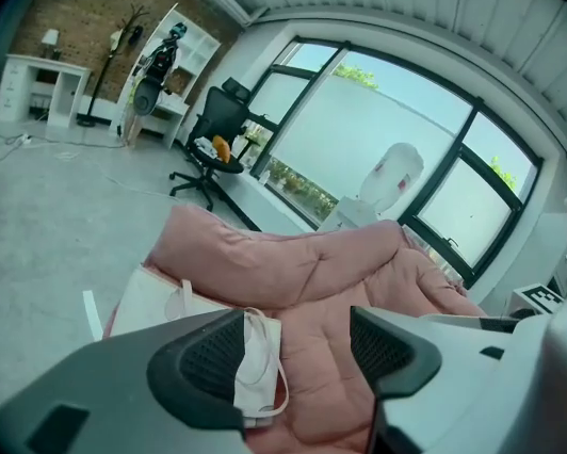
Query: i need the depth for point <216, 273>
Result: 14.4 inches.
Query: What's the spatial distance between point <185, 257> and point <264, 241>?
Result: 8.1 inches.
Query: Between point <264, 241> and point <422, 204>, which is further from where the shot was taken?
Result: Point <422, 204>.
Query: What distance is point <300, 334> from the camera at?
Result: 15.5 inches.
